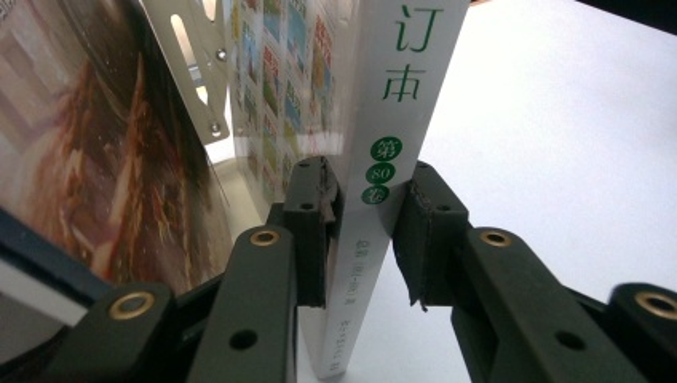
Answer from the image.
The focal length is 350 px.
I'd like to know the distance between the white metal bookend located at column 195, row 72 and the white book located at column 384, row 160. Measure in inches. Digits only. Answer: 8.4
Please tell me the depth of the white metal bookend located at column 195, row 72 as seen from the camera. Measure in inches. Digits only. Answer: 9.7
Which would the camera see as farther away: point column 441, row 358 or the white book located at column 384, row 160? Answer: point column 441, row 358
If you measured straight from point column 431, row 216 to point column 479, row 56 with a ruler, what would you get, in inches? Digits only. Answer: 15.8
